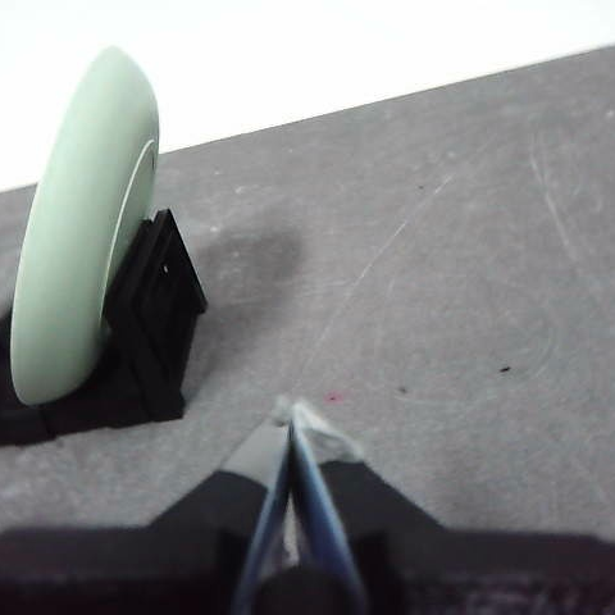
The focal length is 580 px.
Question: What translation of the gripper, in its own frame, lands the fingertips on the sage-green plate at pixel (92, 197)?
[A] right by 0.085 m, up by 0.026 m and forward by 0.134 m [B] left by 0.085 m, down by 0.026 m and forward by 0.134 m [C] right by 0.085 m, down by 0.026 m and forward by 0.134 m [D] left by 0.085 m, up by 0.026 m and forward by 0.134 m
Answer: [D] left by 0.085 m, up by 0.026 m and forward by 0.134 m

